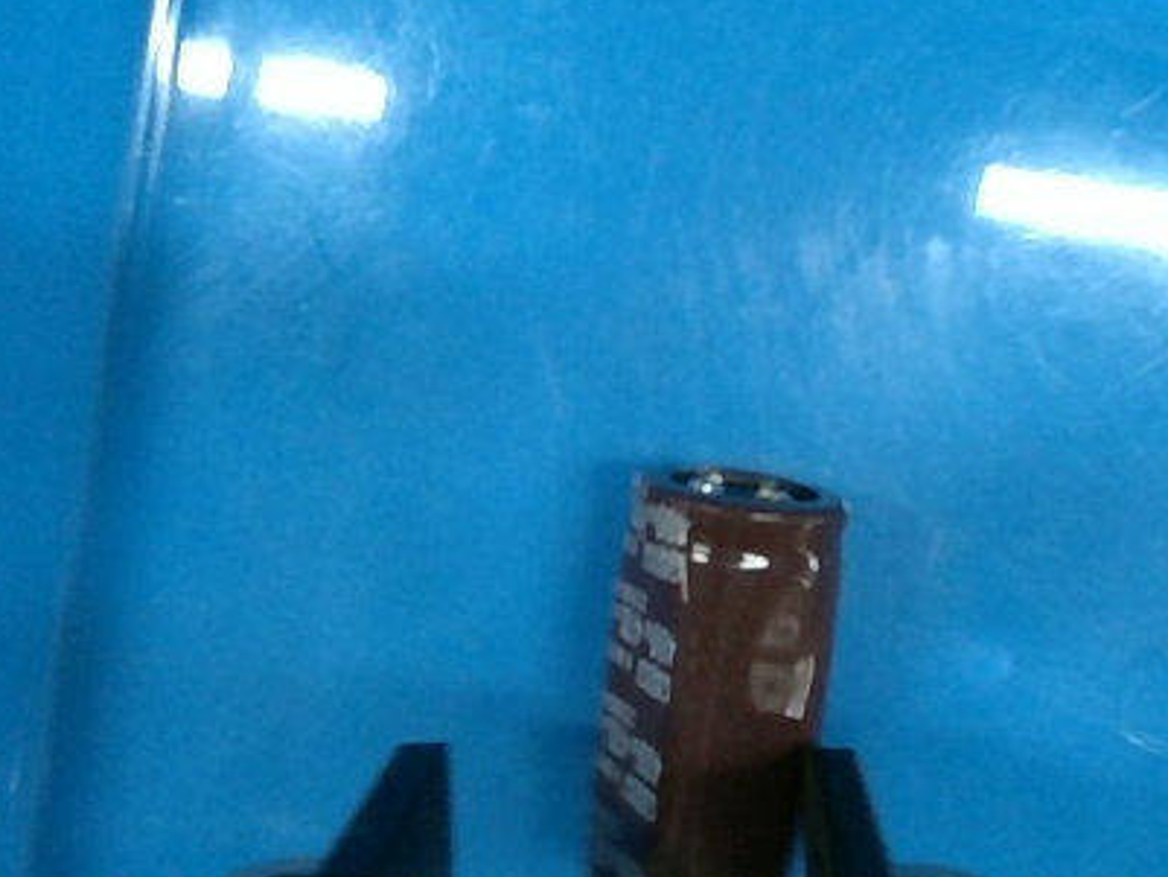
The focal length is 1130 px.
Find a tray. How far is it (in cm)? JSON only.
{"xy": [13, 289], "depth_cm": 15.1}
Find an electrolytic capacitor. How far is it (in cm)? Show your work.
Location: (715, 703)
Opposite edges: (604, 695), (820, 724)
Size in pixels = sqrt((820 - 604)^2 + (724 - 695)^2) = 218 px
Real size ≈ 3.0 cm
Distance = focal length * real size / size in pixels = 1130 * 3.0 / 218 = 15.6 cm
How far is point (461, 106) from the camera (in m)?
0.165
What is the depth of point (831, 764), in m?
0.151
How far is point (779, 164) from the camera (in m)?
0.165
